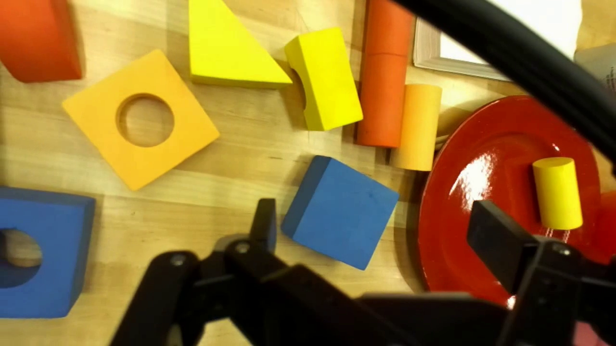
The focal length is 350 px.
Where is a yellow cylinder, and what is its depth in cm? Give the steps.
Pixel: (558, 194)
Edge pixels: (552, 157), (563, 229)
Span in pixels = √((563 − 552)² + (229 − 157)²) = 73 px
Physical span ≈ 8.4 cm
Distance from the camera = focal length × physical span ÷ span in pixels = 350 × 8.4 ÷ 73 = 40.3 cm
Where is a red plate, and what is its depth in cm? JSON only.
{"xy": [447, 230], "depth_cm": 38.6}
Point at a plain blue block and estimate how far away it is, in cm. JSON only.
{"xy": [344, 214], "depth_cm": 29.8}
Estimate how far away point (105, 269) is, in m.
0.274
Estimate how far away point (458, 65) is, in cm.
33.9
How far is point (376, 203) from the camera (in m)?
0.308
